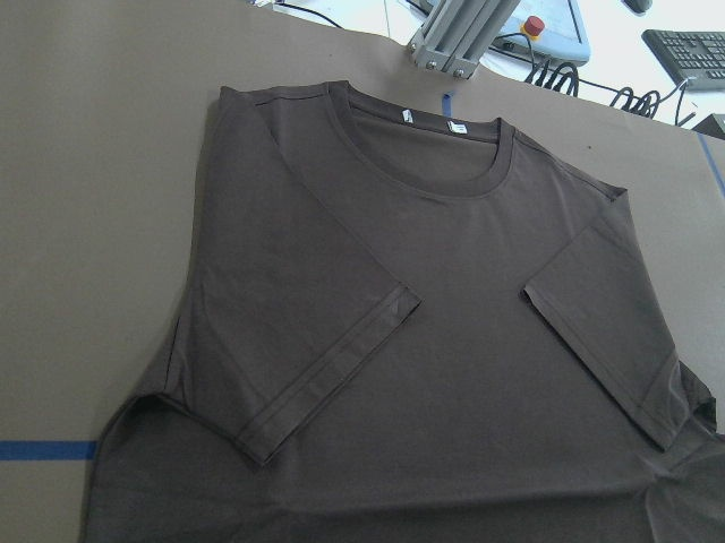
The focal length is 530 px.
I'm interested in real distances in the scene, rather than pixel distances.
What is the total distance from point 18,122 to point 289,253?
0.203 metres

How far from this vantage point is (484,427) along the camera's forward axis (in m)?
0.382

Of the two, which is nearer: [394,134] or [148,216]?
[148,216]

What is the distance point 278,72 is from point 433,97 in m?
0.158

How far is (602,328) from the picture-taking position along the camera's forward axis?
0.468 meters

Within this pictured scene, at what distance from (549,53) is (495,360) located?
1.916ft

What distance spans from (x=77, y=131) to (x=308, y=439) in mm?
267

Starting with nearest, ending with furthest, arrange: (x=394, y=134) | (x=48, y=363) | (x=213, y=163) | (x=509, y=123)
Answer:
1. (x=48, y=363)
2. (x=213, y=163)
3. (x=394, y=134)
4. (x=509, y=123)

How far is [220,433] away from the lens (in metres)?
0.316

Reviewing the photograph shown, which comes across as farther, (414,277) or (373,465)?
(414,277)

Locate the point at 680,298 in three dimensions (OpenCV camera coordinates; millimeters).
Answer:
(319, 24, 529)

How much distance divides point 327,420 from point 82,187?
0.227 m

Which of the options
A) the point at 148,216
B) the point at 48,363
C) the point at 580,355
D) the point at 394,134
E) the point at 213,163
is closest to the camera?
the point at 48,363

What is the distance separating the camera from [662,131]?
2.173ft

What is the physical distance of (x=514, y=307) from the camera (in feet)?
1.457

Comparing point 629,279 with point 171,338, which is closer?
point 171,338

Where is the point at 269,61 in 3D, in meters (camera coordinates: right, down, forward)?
(-0.084, -0.190, 0.470)

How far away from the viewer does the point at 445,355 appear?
1.305 feet

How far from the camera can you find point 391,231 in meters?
0.434

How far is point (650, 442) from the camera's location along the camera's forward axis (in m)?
0.430

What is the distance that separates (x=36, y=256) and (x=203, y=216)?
0.106 metres

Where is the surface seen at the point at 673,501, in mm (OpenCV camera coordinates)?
(243, 178, 411)

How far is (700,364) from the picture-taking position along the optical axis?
19.57 inches
